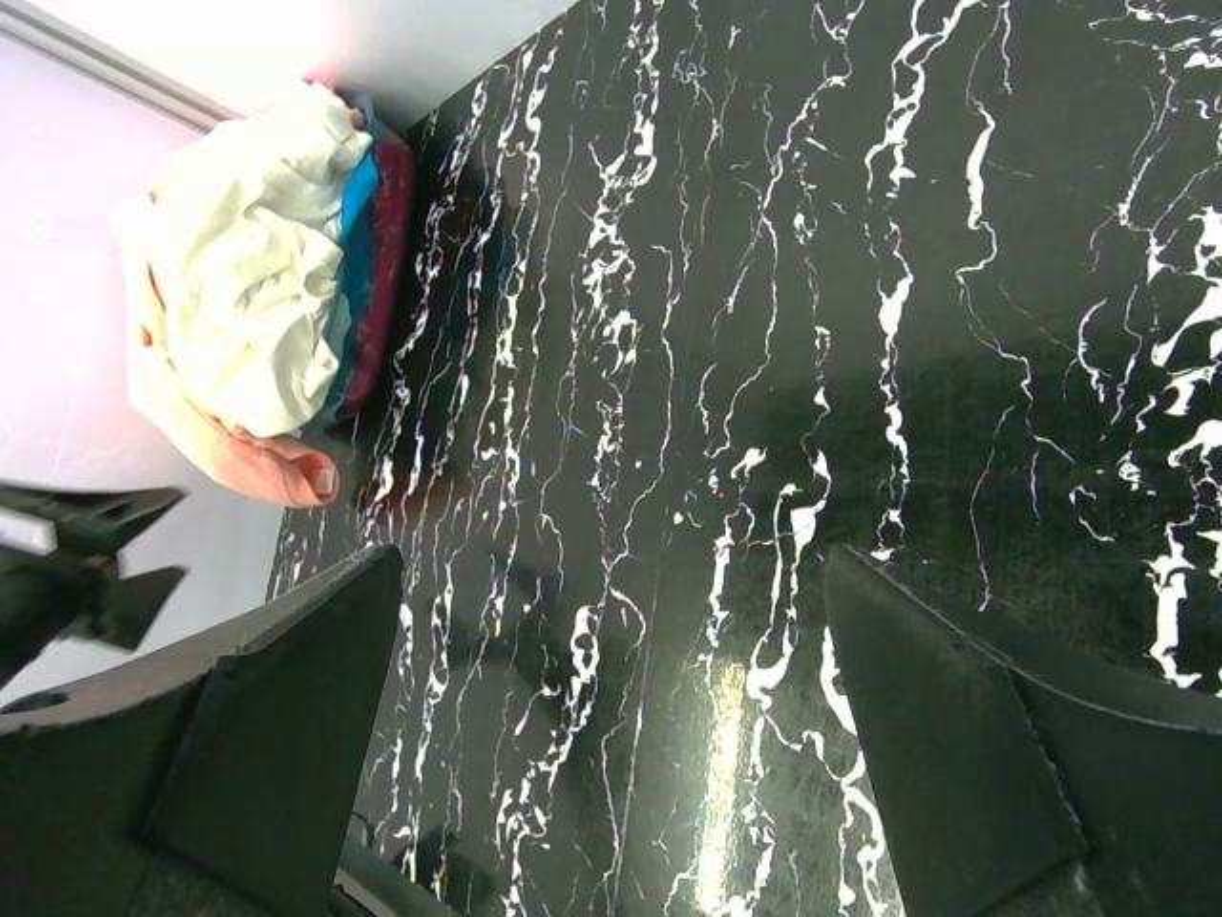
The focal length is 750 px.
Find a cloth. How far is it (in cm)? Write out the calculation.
Location: (243, 253)
Opposite edges: (144, 240), (338, 268)
Size in pixels = √((338 − 144)² + (268 − 240)²) = 196 px
Physical size ≈ 16.2 cm
Depth = focal length × physical size ÷ size in pixels = 750 × 16.2 ÷ 196 = 62.0 cm
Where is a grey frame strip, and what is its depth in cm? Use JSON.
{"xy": [142, 77], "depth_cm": 78.9}
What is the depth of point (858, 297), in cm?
36.2
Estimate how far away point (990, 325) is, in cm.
31.1
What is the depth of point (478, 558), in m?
0.543
